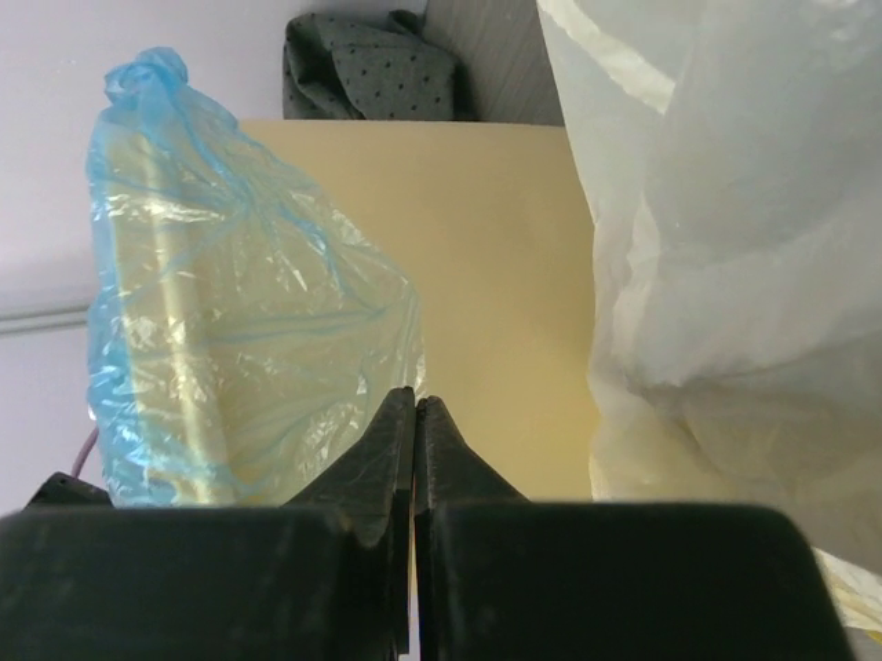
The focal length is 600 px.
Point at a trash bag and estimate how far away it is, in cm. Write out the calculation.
Location: (254, 310)
Edge pixels: (99, 277), (403, 275)
Apparent size = sqrt((403 - 99)^2 + (277 - 275)^2) = 304 px
Real size: about 8.1 cm
Distance from the camera = focal length * real size / apparent size = 600 * 8.1 / 304 = 16.0 cm
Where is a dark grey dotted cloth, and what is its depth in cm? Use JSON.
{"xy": [364, 69], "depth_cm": 47.6}
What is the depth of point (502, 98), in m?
0.425
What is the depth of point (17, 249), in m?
0.691
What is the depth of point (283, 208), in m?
0.159
